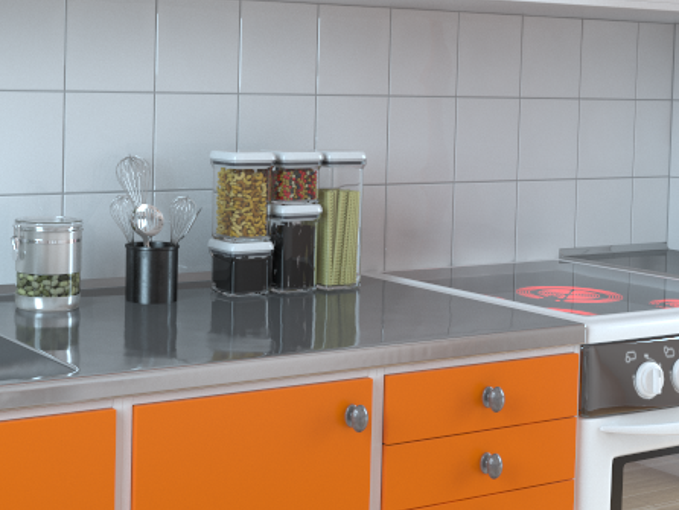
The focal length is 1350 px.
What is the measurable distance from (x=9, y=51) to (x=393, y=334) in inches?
33.2

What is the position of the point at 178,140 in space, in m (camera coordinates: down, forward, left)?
(-0.22, 2.55, 0.31)

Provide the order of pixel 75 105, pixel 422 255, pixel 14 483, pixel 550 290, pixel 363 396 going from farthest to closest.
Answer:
pixel 422 255, pixel 550 290, pixel 75 105, pixel 363 396, pixel 14 483

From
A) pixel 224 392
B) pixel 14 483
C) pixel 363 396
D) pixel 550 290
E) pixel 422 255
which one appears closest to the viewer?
pixel 14 483

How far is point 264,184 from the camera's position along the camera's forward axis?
2432 millimetres

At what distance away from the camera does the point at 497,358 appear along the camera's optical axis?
220cm

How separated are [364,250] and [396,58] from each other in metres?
0.41

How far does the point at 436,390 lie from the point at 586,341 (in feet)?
1.08

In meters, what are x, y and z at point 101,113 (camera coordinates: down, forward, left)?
(-0.26, 2.45, 0.44)

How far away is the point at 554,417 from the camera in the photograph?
7.45 ft

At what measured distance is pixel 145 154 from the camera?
99.0 inches

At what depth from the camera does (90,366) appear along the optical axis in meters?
1.81

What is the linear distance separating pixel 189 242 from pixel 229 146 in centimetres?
20

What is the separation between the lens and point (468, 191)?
3005 mm

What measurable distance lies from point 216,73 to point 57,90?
34cm

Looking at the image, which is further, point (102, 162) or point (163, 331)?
point (102, 162)

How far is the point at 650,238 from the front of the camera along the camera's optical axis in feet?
11.1

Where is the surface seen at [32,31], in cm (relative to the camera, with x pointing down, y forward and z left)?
(-40, 235, 55)

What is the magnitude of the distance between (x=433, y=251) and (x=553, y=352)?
0.73 m

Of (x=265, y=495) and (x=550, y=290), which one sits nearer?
(x=265, y=495)

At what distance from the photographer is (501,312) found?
237cm

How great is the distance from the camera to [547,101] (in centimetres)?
312

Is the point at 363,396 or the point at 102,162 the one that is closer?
the point at 363,396
